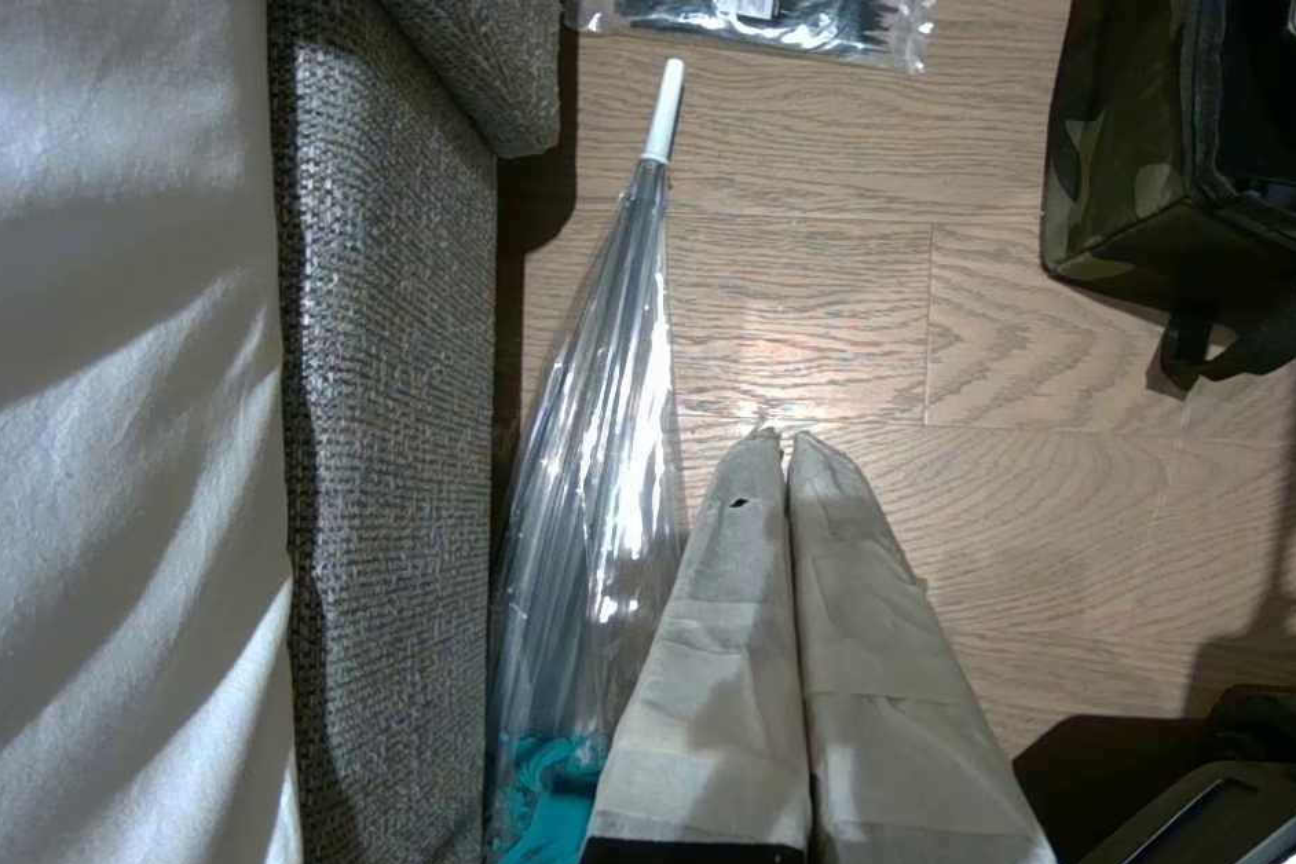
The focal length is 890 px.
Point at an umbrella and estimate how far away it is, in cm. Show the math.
Pixel: (589, 545)
Endpoints: (514, 488), (676, 520)
Size in the image = √((676 - 514)² + (520 - 488)²) = 165 px
Real size ≈ 10.2 cm
Distance = focal length × real size / size in the image = 890 × 10.2 / 165 = 55.0 cm
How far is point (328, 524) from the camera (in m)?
0.280
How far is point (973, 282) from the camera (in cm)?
58.0
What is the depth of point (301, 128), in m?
0.267
